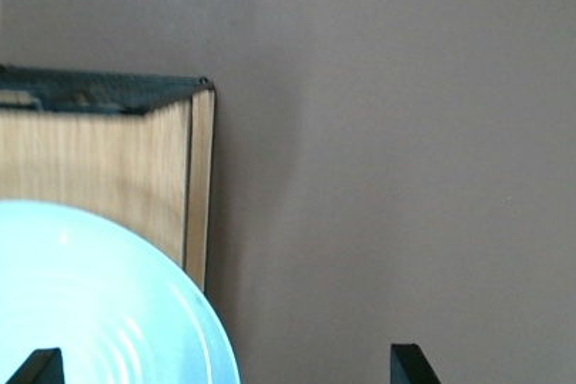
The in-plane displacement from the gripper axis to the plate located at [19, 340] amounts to 99 millimeters to the left and 33 millimeters down.
